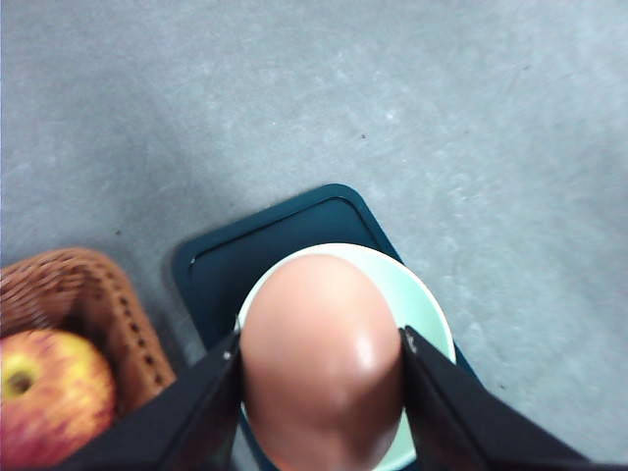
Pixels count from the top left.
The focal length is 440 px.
- farther one between the spot at pixel (385, 44) and the spot at pixel (157, 240): the spot at pixel (385, 44)
- farther one between the spot at pixel (139, 413) and the spot at pixel (357, 215): the spot at pixel (357, 215)
- farther one between the spot at pixel (415, 202) and the spot at pixel (193, 393): the spot at pixel (415, 202)
